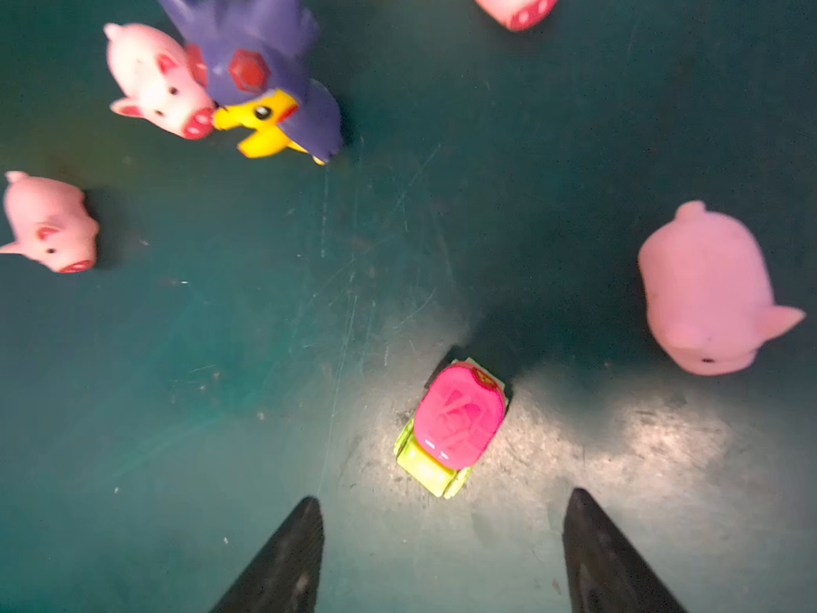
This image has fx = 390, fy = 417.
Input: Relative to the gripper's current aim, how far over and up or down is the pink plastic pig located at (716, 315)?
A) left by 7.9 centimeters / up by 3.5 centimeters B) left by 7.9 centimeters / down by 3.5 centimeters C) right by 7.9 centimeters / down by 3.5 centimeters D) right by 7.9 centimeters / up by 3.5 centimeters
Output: D
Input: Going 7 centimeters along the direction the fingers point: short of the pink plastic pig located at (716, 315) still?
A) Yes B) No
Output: B
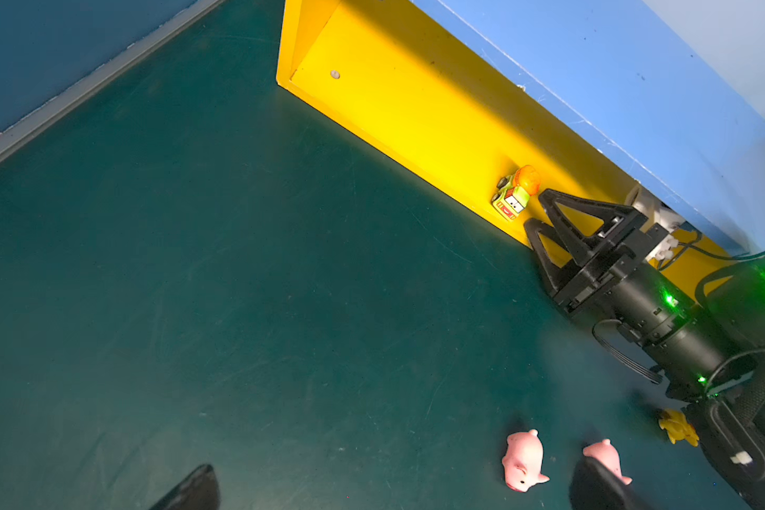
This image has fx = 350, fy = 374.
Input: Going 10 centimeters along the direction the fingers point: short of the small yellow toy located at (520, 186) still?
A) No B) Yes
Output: B
